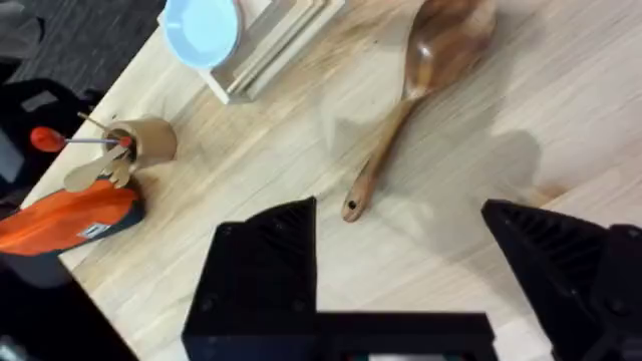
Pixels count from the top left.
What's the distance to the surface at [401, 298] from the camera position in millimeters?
414mm
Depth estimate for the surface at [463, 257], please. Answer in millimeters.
381mm
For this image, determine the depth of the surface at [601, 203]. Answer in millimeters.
332mm
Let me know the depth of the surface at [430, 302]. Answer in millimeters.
404mm
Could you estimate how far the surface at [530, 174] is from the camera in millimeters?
345mm
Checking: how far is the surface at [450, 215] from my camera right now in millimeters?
376mm
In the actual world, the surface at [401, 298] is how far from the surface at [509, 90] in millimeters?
243mm
